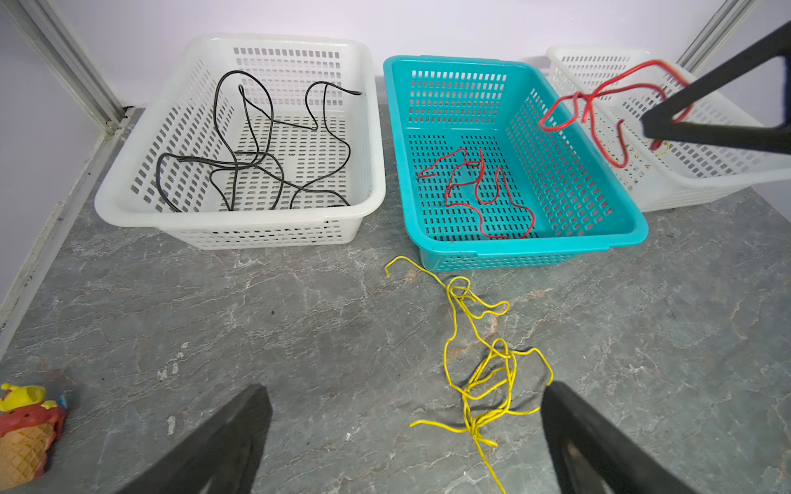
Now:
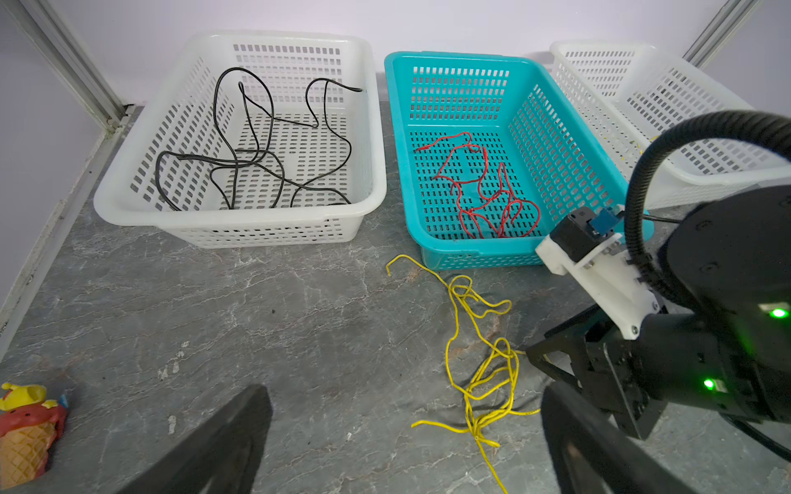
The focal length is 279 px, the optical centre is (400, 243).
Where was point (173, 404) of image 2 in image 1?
[172, 405]
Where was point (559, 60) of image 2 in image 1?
[555, 64]
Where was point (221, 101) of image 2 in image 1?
[221, 103]
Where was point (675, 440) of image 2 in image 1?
[670, 439]
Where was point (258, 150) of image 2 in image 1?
[258, 152]
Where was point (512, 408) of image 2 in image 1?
[509, 408]
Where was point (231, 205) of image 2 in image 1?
[231, 207]
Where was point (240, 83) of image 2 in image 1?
[240, 86]
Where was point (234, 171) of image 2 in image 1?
[233, 172]
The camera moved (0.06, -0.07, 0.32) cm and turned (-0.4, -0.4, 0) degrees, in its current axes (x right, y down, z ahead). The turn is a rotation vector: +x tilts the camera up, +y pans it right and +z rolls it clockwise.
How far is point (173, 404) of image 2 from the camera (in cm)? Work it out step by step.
Same point in image 1: (172, 405)
Lens distortion: small, but non-square pixels can throw off triangulation
Depth ≈ 26.1 cm
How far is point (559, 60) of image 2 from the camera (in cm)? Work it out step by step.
Same point in image 1: (555, 64)
Lens distortion: small, but non-square pixels can throw off triangulation
Depth ≈ 49.1 cm
